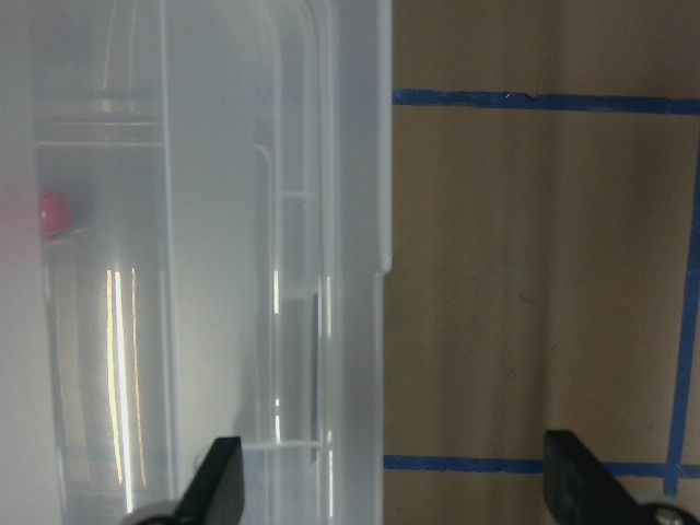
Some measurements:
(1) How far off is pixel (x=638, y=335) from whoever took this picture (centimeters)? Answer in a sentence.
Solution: The camera is separated from pixel (x=638, y=335) by 33.3cm.
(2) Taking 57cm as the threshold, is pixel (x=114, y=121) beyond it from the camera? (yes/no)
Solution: No.
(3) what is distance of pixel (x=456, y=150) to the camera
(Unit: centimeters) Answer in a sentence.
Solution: Pixel (x=456, y=150) has a depth from the camera of 32.0cm.
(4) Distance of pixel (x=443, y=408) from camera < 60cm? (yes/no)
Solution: Yes.
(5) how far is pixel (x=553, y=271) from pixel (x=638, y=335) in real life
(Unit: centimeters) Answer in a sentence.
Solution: A string stretched from pixel (x=638, y=335) to pixel (x=553, y=271) would measure 7.1cm.
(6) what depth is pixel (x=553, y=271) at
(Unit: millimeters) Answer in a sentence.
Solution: Pixel (x=553, y=271) sits 328mm from the camera.
